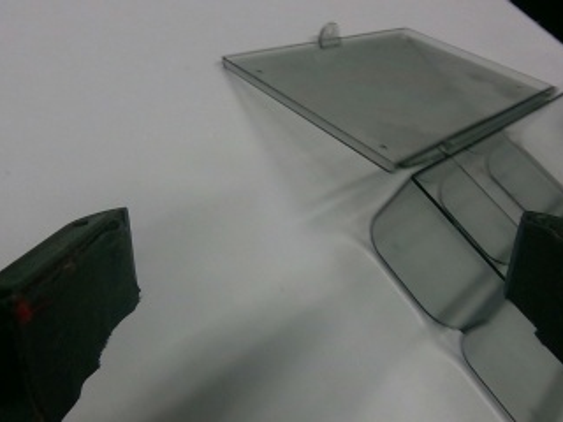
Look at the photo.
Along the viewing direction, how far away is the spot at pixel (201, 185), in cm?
17.2
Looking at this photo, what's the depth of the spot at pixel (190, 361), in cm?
13.1
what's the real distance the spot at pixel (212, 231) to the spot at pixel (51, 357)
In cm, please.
10.1
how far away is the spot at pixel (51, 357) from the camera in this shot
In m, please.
0.062
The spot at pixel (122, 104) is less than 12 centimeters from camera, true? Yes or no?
no
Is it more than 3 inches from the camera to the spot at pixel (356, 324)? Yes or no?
yes
